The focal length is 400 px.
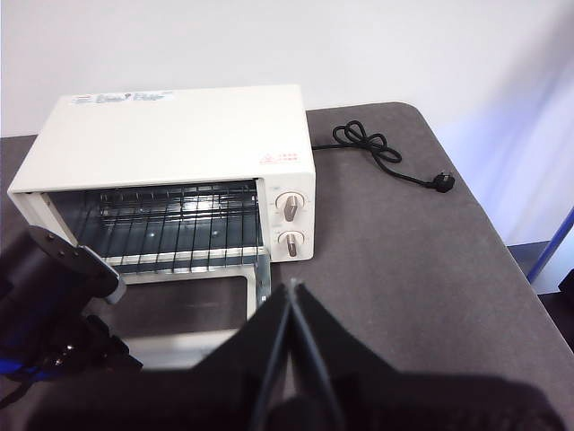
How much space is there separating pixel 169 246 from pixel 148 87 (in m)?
0.418

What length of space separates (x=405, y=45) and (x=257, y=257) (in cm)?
57.4

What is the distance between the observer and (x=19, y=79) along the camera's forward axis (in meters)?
0.788

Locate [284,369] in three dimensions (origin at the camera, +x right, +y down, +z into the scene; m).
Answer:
(-0.003, 0.046, 0.121)

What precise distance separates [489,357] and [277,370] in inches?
21.07

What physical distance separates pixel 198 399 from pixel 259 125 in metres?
0.519

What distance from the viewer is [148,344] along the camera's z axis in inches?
21.59

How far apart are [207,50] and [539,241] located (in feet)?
4.650

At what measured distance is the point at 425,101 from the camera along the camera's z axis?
3.200 ft

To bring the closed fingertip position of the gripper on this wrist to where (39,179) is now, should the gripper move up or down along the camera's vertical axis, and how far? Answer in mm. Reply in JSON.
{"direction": "up", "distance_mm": 67}

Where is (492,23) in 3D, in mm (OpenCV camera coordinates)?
(416, -399, 851)

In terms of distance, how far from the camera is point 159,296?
599 mm

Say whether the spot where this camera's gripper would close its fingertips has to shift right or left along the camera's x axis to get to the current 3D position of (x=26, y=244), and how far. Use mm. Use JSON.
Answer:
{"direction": "left", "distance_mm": 199}

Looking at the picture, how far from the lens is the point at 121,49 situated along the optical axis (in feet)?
2.551

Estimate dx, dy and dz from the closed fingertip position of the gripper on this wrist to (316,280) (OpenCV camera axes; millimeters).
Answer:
(34, 76, 486)

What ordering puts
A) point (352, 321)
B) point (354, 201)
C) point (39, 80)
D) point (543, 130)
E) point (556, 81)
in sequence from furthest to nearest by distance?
point (543, 130) → point (556, 81) → point (39, 80) → point (354, 201) → point (352, 321)

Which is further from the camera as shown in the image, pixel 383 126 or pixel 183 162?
pixel 383 126

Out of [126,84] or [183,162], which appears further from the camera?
[126,84]

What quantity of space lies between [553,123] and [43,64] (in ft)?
3.975

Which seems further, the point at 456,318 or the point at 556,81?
the point at 556,81

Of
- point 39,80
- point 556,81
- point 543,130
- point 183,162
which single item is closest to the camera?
point 183,162

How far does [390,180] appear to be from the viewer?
77.4cm

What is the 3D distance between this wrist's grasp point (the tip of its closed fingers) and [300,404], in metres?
0.039

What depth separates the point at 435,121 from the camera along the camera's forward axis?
1.027 m

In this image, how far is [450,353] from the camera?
1.779ft

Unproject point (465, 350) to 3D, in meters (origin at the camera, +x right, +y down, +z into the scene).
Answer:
(0.230, 0.183, 0.545)

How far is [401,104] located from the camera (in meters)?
0.962
